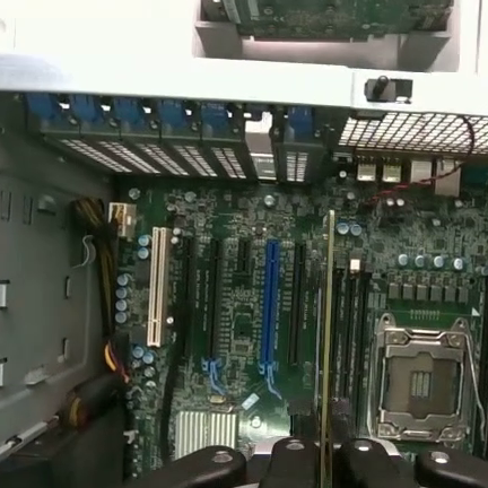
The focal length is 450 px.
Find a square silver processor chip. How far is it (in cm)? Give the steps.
Position in the image: (423, 400)
Opposite edges: (422, 440), (424, 329)
Apparent span = √((424 - 422)² + (440 - 329)²) = 111 px
True span ≈ 8.3 cm
Distance = focal length · true span / apparent span = 450 · 8.3 / 111 = 33.6 cm
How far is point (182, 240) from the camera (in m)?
0.326
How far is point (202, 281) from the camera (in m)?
0.333
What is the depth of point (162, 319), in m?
0.321
